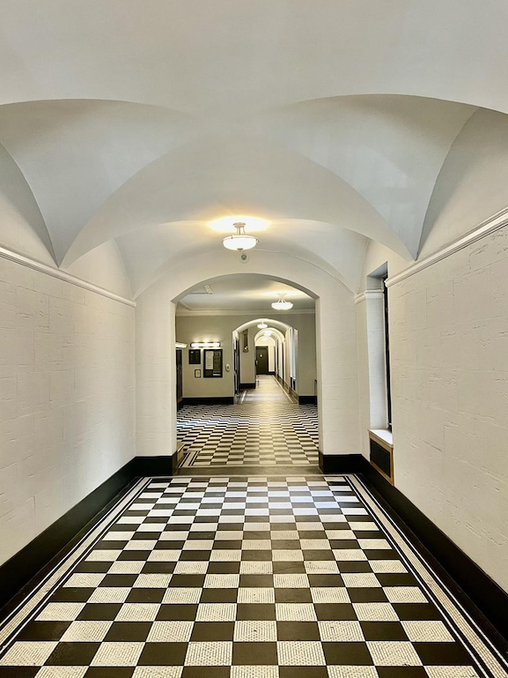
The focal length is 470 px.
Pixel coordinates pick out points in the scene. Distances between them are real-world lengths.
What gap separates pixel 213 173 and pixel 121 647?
138 inches

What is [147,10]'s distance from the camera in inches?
80.6

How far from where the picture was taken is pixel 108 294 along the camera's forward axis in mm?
5885

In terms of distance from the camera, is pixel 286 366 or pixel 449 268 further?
pixel 286 366

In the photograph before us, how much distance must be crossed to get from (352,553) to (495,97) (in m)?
3.66

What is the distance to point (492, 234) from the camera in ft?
9.75

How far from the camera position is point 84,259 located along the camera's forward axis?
504 cm

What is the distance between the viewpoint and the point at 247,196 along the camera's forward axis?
4.60 m

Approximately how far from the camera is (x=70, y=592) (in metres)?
3.50

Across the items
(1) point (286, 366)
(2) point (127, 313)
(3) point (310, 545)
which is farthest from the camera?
(1) point (286, 366)

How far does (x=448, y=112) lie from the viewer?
306cm

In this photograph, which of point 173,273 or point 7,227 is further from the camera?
point 173,273

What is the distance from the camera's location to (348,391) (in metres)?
7.15

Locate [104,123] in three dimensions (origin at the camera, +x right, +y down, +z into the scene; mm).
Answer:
(-1012, -1452, 3113)

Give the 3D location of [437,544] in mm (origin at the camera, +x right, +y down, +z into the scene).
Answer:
(1523, 1707, 3930)

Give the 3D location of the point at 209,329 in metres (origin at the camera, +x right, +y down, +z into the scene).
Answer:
(-1.65, -0.36, 17.34)

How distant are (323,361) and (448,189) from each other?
3855 mm

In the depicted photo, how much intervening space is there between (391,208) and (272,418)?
9978mm

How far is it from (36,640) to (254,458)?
561 centimetres

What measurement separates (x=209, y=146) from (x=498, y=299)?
224 centimetres

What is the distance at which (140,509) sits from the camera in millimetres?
5546

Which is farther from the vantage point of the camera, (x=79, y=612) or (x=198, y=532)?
(x=198, y=532)

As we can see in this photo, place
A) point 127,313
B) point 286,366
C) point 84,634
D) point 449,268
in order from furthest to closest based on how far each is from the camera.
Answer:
point 286,366, point 127,313, point 449,268, point 84,634
